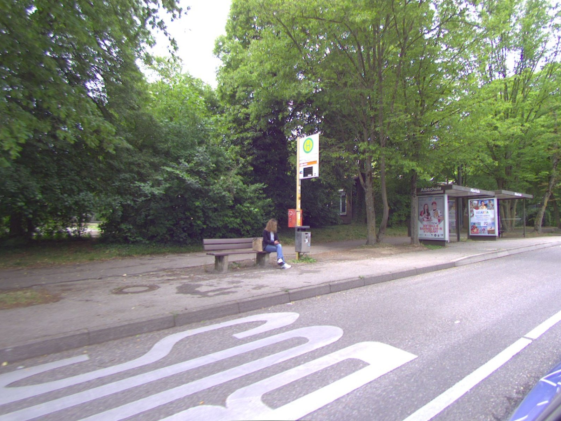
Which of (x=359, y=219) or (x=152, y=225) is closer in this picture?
(x=152, y=225)

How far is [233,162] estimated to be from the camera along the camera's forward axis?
53.4ft

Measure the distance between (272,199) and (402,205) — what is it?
11.7m

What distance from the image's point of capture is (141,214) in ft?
43.0

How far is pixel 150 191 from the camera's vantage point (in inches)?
487

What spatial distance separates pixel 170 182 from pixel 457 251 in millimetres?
10056

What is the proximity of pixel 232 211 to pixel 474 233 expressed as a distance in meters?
12.9

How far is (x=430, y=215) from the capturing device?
16047 millimetres

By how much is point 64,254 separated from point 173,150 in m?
5.45

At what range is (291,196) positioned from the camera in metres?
18.0

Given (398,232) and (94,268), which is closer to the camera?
(94,268)

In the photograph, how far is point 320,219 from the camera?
21.4 meters

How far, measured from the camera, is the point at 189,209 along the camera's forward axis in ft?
44.8

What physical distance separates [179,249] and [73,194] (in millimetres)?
3950

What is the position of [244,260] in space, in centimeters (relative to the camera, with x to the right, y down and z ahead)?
(-104, 140, 1017)

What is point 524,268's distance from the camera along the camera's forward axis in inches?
358

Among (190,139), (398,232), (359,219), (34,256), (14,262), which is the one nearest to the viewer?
(14,262)

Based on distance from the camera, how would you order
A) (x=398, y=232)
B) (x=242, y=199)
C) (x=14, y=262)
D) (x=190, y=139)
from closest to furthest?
1. (x=14, y=262)
2. (x=190, y=139)
3. (x=242, y=199)
4. (x=398, y=232)

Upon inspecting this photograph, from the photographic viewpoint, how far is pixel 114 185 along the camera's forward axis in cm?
1275

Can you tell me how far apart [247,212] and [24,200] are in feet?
26.2

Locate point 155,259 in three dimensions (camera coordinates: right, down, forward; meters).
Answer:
(-3.76, 1.43, 10.43)

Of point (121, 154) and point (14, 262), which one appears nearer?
point (14, 262)

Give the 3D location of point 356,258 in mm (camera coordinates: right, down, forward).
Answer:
(2245, 1356, 10432)
